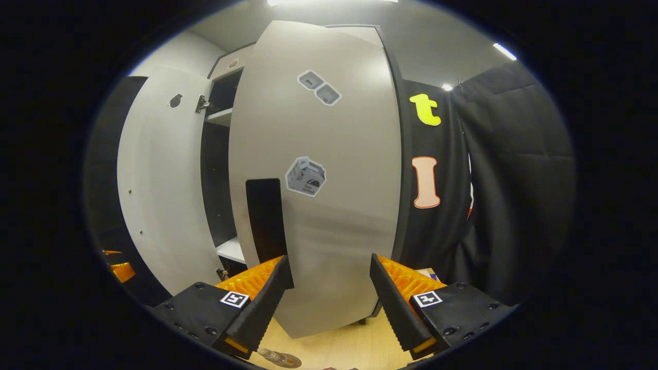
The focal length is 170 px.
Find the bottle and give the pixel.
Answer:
(280, 358)

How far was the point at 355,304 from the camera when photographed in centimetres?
32.0

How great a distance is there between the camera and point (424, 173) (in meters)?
0.781

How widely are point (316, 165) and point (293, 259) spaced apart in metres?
0.215

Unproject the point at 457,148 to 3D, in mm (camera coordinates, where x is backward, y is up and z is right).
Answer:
(-752, 276, 768)

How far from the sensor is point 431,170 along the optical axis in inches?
30.71

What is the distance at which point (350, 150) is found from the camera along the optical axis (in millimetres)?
260

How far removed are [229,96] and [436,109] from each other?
1.113m

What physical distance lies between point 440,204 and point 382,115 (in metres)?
0.796

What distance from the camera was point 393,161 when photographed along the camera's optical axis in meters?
0.258

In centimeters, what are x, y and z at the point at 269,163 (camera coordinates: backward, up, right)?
(-26.8, 5.0, -10.7)

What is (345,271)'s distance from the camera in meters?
0.300

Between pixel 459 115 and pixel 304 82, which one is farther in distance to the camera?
pixel 459 115

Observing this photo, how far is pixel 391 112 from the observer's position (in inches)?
9.56

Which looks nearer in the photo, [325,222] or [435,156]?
[325,222]

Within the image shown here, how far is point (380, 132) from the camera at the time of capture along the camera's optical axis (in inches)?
9.86

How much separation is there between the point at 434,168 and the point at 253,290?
3.178 ft
